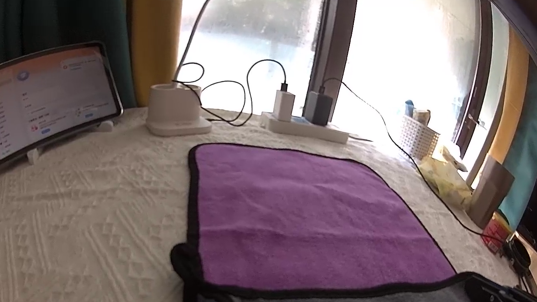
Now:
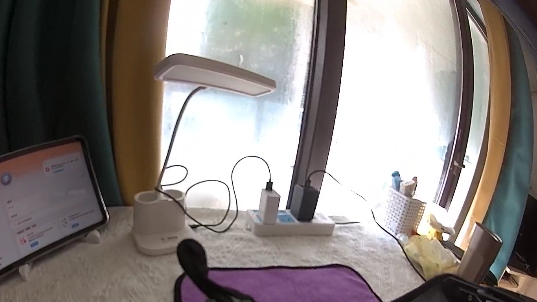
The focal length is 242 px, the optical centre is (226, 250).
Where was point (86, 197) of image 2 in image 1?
[101, 91]
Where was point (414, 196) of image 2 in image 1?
[428, 125]
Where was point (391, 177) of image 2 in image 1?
[405, 105]
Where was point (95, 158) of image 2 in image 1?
[112, 60]
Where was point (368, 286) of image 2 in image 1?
[384, 182]
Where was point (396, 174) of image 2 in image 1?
[410, 102]
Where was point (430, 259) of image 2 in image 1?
[444, 178]
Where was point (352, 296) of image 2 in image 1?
[369, 184]
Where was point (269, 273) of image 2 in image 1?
[285, 153]
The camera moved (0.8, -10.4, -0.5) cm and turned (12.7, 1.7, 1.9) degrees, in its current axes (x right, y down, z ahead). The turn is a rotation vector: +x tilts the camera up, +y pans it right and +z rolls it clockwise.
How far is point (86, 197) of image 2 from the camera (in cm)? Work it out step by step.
Match in image 1: (101, 91)
Lens distortion: too large to triangulate
Estimated depth ≈ 36.8 cm
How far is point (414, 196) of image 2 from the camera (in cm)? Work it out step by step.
Match in image 1: (428, 125)
Lens distortion: too large to triangulate
Estimated depth ≈ 48.5 cm
